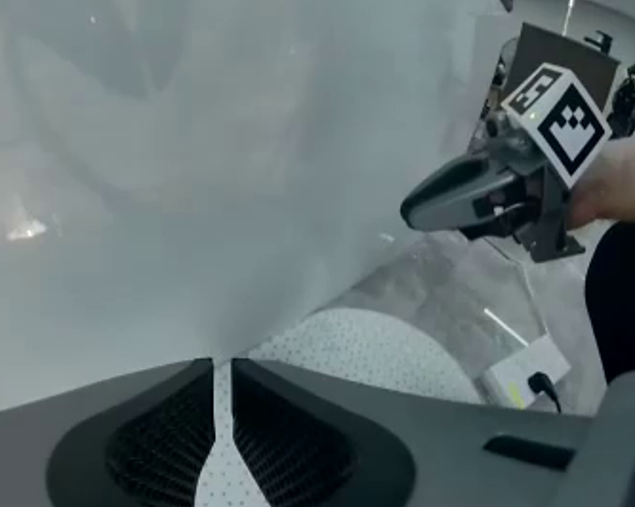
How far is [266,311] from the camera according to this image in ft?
1.436

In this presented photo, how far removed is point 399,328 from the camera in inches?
22.64

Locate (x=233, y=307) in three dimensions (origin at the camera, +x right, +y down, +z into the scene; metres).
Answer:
(-0.108, 0.074, 0.373)

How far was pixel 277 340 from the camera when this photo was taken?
1.642 ft

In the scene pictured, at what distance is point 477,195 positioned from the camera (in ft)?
0.871

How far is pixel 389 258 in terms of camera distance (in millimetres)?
709

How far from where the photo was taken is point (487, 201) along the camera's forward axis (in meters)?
0.266

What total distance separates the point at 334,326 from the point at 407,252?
32.4cm

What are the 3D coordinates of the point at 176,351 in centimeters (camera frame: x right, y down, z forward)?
(-17.4, 13.4, 34.0)

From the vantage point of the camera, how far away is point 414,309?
0.631 m

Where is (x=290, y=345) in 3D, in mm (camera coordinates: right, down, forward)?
(-41, 160, 502)

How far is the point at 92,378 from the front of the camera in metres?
0.258

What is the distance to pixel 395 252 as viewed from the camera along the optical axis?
718 millimetres

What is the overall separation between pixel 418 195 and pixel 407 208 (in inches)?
0.94

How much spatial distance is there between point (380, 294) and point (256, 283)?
0.330m
